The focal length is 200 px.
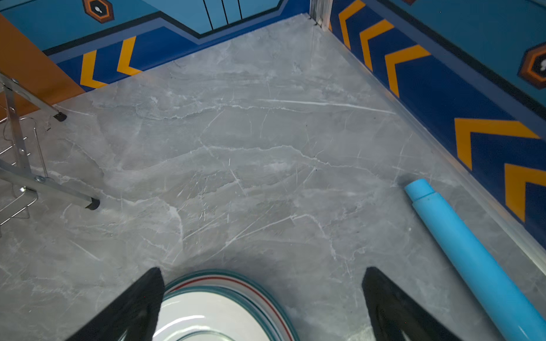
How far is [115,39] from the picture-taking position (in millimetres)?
385

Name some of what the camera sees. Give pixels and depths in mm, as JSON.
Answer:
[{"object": "blue tube", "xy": [466, 253], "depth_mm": 210}]

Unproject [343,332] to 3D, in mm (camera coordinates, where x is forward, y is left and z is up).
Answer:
(213, -73, -157)

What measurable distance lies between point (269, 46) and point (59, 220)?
475mm

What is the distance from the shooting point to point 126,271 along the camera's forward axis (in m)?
0.253

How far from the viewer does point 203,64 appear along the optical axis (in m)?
0.419

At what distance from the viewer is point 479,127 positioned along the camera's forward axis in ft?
0.941

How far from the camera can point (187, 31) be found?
1.406 feet

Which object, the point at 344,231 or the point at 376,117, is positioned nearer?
the point at 344,231

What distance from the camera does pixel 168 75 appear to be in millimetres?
413

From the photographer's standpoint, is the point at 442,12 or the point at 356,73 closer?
the point at 442,12

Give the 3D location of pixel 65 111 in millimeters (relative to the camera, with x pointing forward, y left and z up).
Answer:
(390, 431, 115)

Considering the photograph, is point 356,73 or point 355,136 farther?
point 356,73

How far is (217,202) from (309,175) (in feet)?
0.454

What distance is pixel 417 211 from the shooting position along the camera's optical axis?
24.9 cm

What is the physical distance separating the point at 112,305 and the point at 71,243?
0.314m

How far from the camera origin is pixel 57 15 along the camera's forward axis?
327 millimetres

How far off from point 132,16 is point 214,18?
0.523 feet
